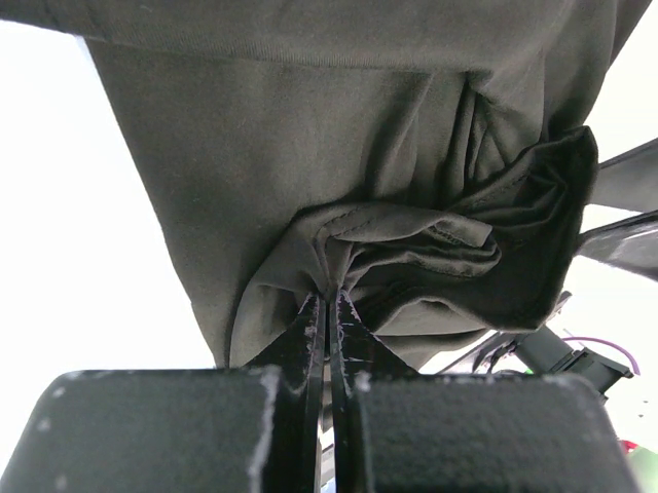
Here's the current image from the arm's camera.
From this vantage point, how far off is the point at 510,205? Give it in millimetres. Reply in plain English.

Depth: 195 mm.

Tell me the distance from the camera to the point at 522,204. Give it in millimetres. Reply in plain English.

That's 195 mm.

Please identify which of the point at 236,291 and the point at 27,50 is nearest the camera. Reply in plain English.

Looks like the point at 27,50.

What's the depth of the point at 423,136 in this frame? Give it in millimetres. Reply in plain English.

Close to 158 mm.

